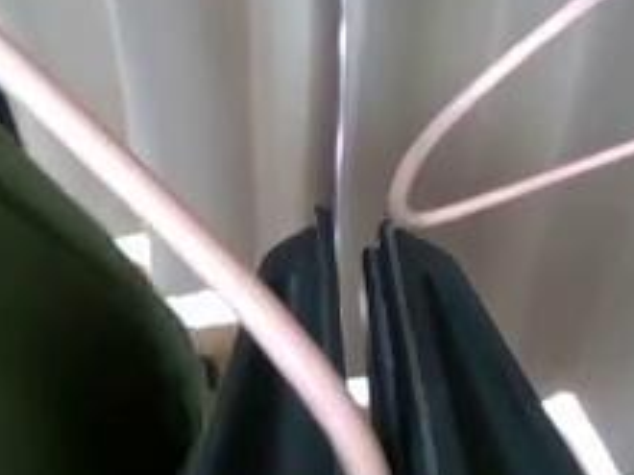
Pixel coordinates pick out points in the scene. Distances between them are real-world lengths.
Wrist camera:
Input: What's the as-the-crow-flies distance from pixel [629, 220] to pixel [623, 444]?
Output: Around 0.38 m
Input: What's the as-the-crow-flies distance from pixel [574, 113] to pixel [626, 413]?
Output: Around 0.43 m
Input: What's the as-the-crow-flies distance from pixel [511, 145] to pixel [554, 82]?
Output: Around 0.08 m
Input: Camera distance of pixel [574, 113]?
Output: Around 0.72 m
